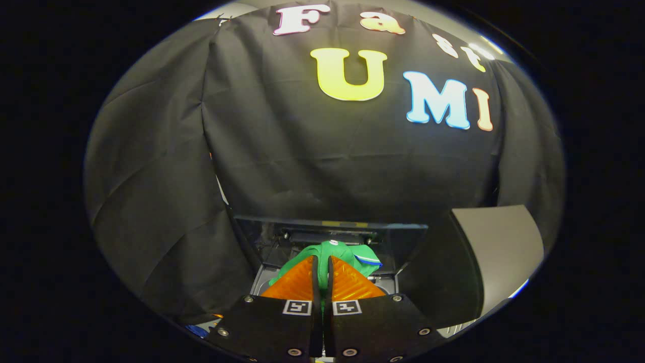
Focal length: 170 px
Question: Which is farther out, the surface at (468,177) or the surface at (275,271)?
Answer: surface at (468,177)

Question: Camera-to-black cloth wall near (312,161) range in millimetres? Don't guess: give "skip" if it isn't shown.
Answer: 689

